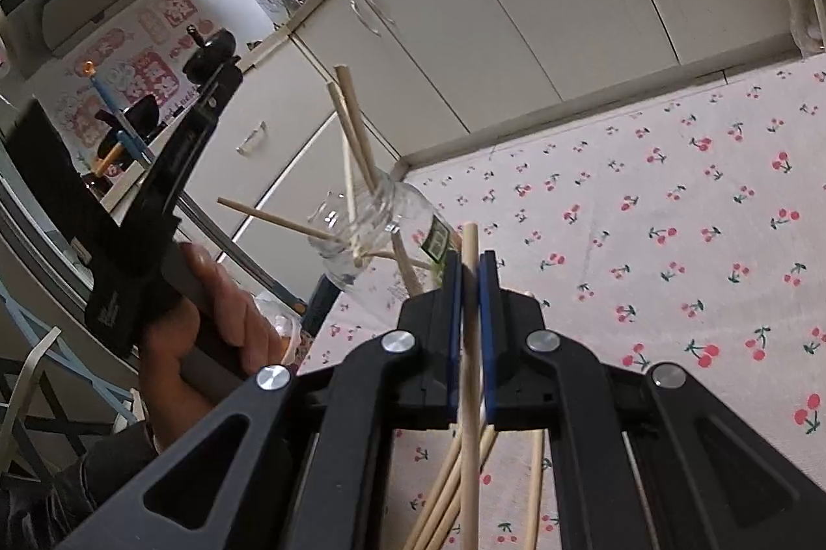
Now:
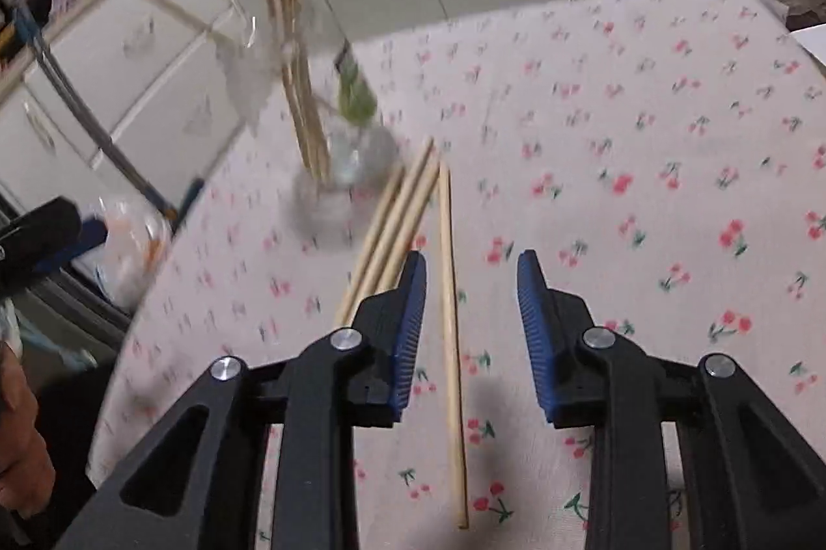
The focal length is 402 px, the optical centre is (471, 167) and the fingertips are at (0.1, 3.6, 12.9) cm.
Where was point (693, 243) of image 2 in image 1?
[770, 421]
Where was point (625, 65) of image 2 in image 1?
[721, 198]
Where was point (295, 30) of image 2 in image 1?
[385, 212]
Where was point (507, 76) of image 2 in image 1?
[605, 216]
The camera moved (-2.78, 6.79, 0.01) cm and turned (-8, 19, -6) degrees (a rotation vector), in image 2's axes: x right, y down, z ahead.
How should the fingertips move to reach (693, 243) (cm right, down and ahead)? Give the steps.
Match in image 1: (770, 421)
Lens distortion: too large to triangulate
Depth ≈ 15.9 cm
Right of the camera ≈ 10.0 cm
Down from the camera ≈ 3.4 cm
From the fingertips = (right, down, depth) - fingertips = (10.0, 3.4, 15.9) - (0.1, 3.6, 12.9) = (9.9, -0.2, 3.0) cm
Between the fingers? no
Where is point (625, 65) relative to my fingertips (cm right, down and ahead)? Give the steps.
Match in image 1: (721, 198)
Lens distortion: too large to triangulate
Depth ≈ 25.6 cm
Right of the camera ≈ 10.6 cm
Down from the camera ≈ -7.0 cm
From the fingertips = (right, down, depth) - fingertips = (10.6, -7.0, 25.6) - (0.1, 3.6, 12.9) = (10.5, -10.6, 12.7) cm
Between the fingers? no
